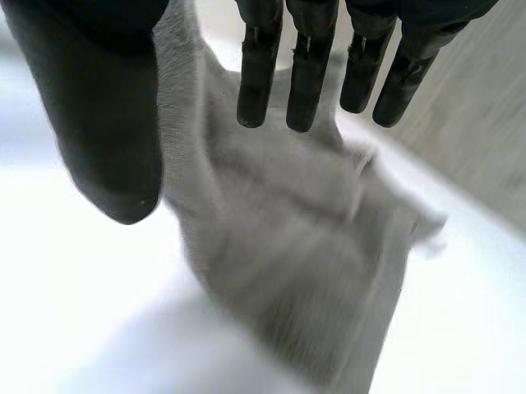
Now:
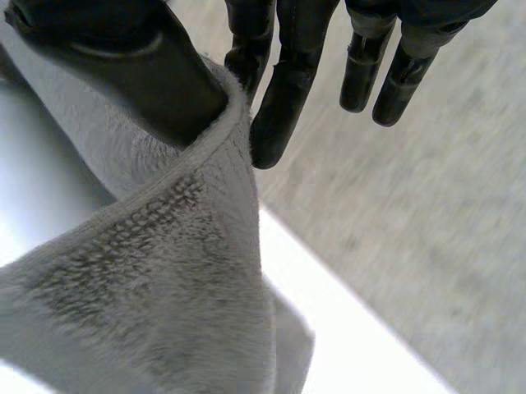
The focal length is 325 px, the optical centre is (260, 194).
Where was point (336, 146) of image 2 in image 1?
[495, 69]
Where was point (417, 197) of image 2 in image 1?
out of view
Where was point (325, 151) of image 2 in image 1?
[480, 77]
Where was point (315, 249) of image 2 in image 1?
[469, 188]
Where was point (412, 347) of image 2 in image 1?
out of view
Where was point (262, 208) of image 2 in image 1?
[403, 150]
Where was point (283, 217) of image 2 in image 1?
[428, 158]
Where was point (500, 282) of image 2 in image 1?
out of view
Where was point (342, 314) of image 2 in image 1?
[515, 251]
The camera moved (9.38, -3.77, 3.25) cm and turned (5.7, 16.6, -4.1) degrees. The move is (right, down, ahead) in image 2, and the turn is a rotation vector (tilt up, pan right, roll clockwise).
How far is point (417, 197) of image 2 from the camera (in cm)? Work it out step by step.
Same point in image 1: out of view, so can't triangulate
Depth by eye ≈ 57.3 cm
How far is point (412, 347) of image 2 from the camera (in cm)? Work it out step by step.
Same point in image 1: out of view, so can't triangulate
Depth by eye ≈ 57.3 cm
